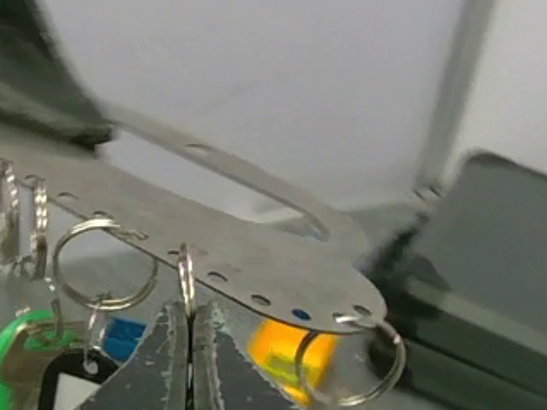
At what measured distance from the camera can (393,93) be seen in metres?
0.983

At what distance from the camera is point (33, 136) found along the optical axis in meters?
0.193

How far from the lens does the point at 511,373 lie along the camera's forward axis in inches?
23.86

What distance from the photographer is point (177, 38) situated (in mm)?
788

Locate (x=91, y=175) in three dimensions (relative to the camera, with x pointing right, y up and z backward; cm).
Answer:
(-4.5, 0.7, -18.0)

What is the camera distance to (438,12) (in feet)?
3.128

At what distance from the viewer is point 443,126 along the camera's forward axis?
103.9cm

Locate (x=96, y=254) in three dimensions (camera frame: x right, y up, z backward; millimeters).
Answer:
(-190, -53, -779)

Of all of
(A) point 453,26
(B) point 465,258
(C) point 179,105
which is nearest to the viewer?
(B) point 465,258

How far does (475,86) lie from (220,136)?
14.01 inches

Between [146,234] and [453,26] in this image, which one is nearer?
[146,234]

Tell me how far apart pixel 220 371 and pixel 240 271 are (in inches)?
2.31

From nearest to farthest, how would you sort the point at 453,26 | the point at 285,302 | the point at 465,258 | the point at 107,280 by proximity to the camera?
the point at 285,302 < the point at 465,258 < the point at 107,280 < the point at 453,26

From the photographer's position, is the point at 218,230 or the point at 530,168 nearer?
the point at 218,230

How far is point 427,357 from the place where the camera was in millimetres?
634

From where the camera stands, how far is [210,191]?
0.893 metres

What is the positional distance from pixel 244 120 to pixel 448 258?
1.062ft

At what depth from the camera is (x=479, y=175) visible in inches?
32.33

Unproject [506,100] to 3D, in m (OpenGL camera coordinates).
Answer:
(0.288, 0.130, -0.965)

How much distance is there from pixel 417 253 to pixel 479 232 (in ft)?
0.290

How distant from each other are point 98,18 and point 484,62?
0.510 meters

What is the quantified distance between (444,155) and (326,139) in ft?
0.634

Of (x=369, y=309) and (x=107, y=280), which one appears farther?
(x=107, y=280)
